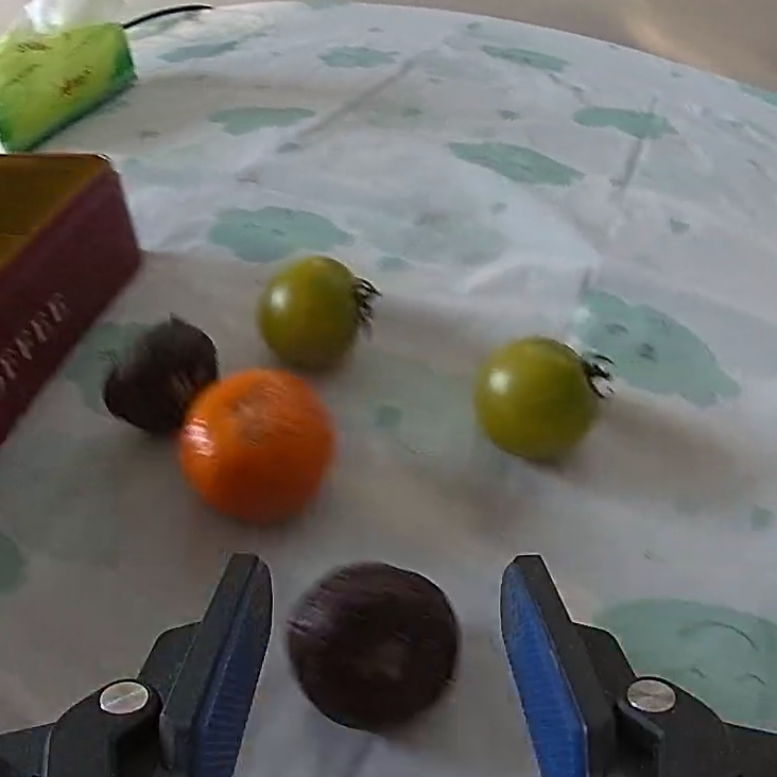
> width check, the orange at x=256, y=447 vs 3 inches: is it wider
no
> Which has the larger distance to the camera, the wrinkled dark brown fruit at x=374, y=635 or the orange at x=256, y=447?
the orange
